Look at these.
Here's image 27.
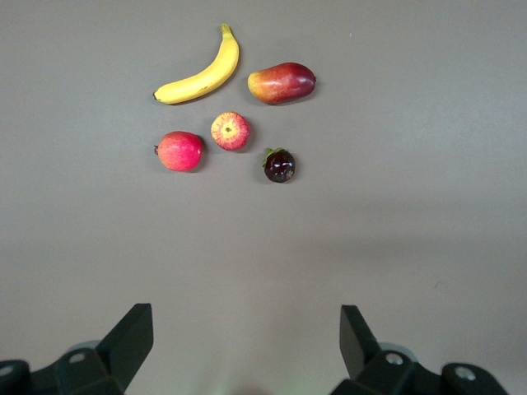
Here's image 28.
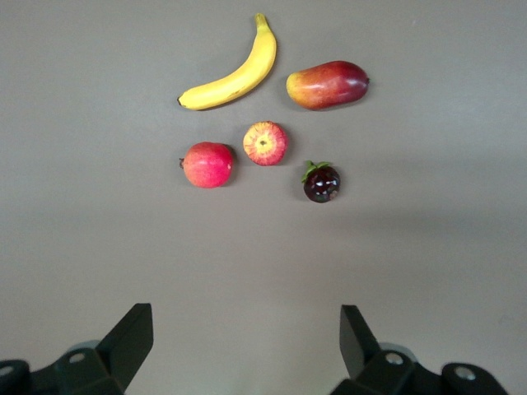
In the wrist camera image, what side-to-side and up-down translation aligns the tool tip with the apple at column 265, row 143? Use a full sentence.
In the plane normal to the approach direction, the tool must move to align with the apple at column 265, row 143 by 0.9 centimetres to the right and 12.1 centimetres up.

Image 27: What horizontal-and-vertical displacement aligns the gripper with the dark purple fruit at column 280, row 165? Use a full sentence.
Lining the jaws up with the dark purple fruit at column 280, row 165 requires a translation of 3.5 centimetres to the right and 8.9 centimetres up.

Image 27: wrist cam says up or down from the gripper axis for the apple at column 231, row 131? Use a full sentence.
In the wrist camera frame, the gripper points at the apple at column 231, row 131 by going up.

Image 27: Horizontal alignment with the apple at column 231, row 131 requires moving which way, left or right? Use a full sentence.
Measured against the claw, the apple at column 231, row 131 lies left.

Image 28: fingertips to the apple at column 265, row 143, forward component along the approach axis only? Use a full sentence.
The axial distance from the jaws to the apple at column 265, row 143 is 33.2 centimetres.

